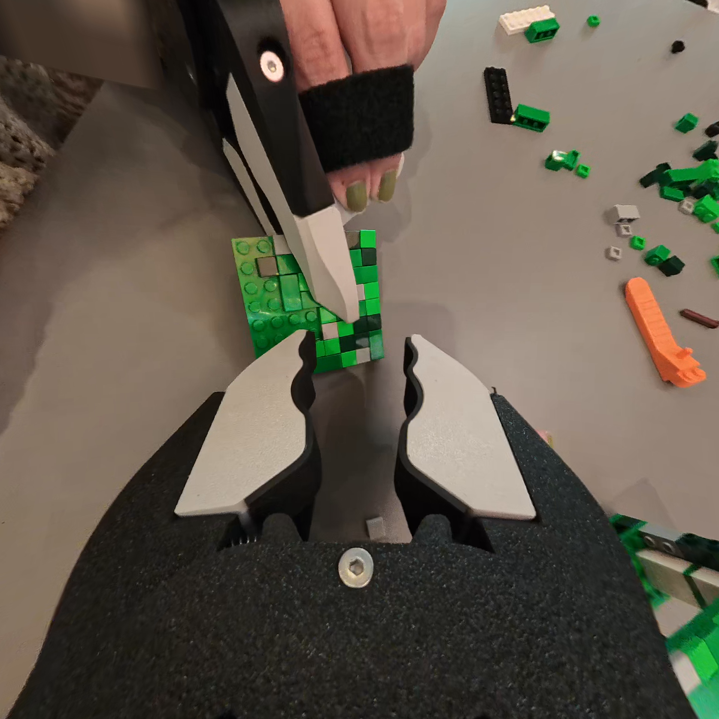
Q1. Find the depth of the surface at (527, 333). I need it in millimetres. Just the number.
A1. 184

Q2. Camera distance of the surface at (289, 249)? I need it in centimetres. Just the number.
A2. 13.1

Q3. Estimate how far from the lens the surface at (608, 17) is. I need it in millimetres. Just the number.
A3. 262

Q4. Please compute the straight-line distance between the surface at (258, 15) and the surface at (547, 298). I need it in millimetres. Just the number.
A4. 192

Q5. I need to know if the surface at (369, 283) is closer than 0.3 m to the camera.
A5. Yes

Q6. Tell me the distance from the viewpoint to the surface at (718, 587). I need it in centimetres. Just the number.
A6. 11.5

